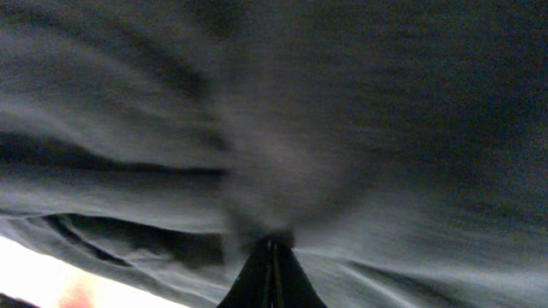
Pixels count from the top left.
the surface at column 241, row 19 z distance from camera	6.3 cm
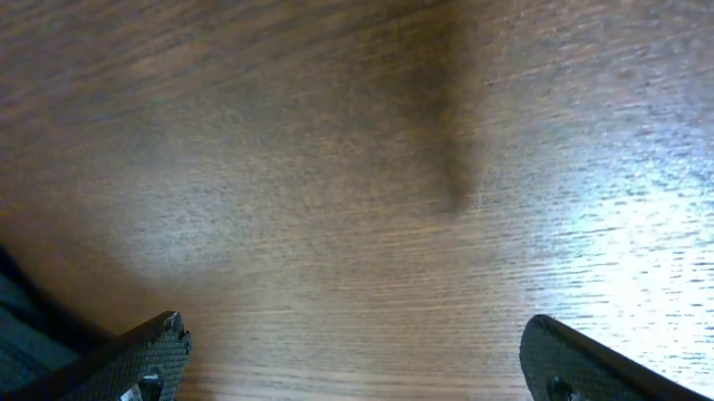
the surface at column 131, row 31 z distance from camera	11.8 cm
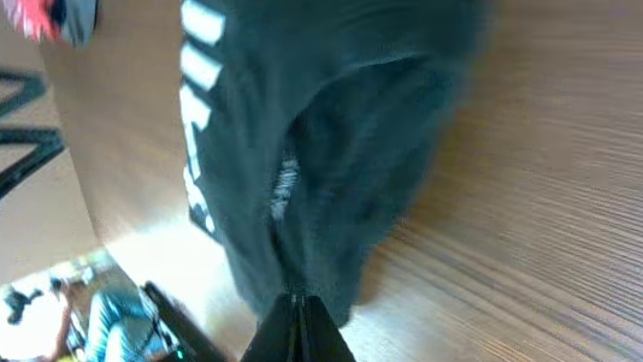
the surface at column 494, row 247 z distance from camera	20.4 cm
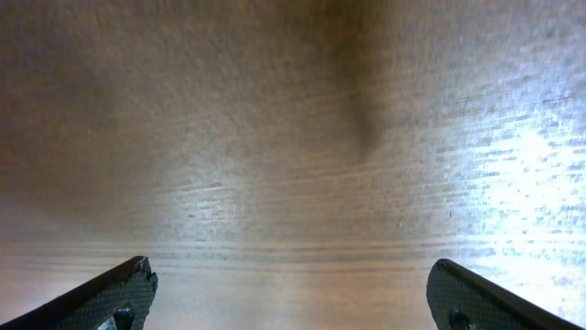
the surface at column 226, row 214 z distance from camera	15.9 cm
